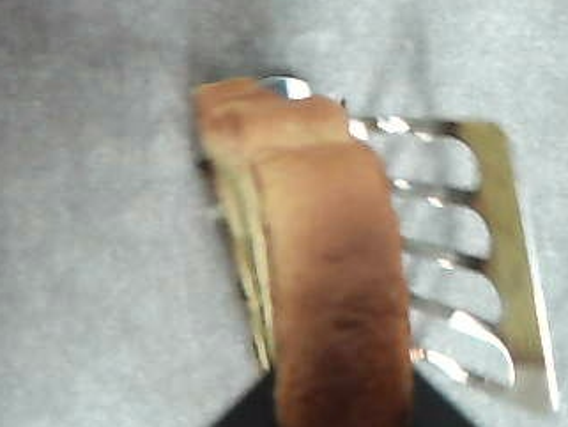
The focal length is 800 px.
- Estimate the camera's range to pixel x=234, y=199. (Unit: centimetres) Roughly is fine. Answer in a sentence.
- In camera coordinates, pixel x=234, y=199 has a depth of 23 cm.
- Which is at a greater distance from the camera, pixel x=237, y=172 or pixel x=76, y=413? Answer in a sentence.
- In terms of distance to the camera, between pixel x=237, y=172 and pixel x=76, y=413 the larger belongs to pixel x=76, y=413.
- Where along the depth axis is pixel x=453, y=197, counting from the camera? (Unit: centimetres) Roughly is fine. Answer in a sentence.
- The camera is separated from pixel x=453, y=197 by 22 cm.
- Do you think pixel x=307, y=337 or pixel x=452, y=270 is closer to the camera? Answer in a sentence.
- Between pixel x=307, y=337 and pixel x=452, y=270, the lens is nearest to pixel x=307, y=337.
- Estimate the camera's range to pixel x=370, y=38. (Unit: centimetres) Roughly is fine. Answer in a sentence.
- The distance from the camera to pixel x=370, y=38 is 24 cm.
